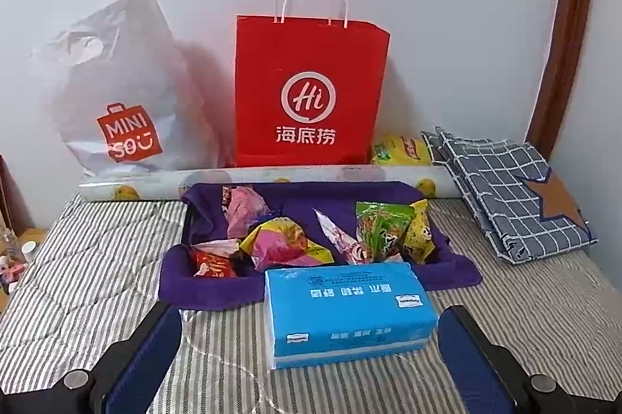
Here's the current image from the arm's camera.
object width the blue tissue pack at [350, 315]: 93mm
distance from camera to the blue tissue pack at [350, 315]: 303mm
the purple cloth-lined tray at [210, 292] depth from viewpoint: 353mm
